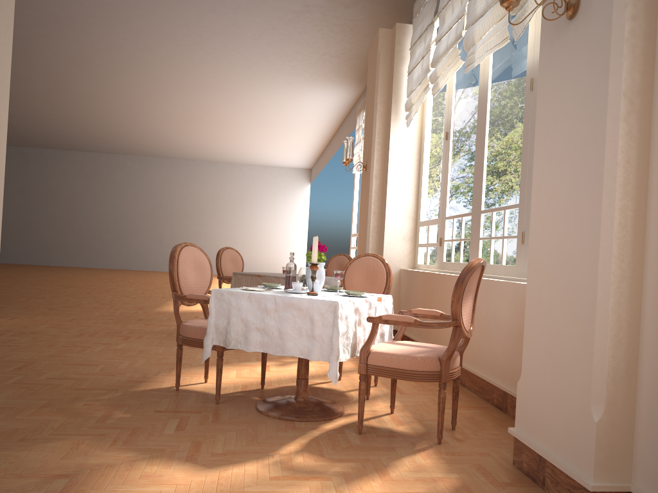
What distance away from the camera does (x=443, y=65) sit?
190 inches

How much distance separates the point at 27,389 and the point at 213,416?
1227 mm

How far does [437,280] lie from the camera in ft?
16.1

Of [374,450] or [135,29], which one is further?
[135,29]

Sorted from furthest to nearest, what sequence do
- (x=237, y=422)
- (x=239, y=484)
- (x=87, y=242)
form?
1. (x=87, y=242)
2. (x=237, y=422)
3. (x=239, y=484)

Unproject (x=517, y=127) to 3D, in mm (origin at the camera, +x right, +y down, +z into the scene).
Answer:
(1285, -860, 3883)

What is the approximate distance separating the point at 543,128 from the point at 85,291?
9602 millimetres

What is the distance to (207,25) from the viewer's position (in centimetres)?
792

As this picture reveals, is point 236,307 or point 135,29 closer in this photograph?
point 236,307

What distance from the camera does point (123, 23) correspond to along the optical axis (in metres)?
8.03

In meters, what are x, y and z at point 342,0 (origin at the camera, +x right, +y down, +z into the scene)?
(0.17, -3.07, 6.91)

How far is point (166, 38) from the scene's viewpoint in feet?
27.9

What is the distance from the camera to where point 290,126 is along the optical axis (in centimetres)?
1397

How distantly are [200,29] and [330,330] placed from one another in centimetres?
663

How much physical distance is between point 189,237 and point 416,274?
15.7m

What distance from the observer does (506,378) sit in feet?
11.4

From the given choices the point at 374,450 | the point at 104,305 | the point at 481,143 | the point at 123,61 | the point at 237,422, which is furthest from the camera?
the point at 123,61

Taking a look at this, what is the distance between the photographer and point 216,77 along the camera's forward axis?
405 inches

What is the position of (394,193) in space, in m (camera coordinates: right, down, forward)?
(0.71, -0.65, 6.15)

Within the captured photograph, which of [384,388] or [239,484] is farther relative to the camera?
[384,388]

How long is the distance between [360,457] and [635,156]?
166 centimetres

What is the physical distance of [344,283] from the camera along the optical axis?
4157 mm

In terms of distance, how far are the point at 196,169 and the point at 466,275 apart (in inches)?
728
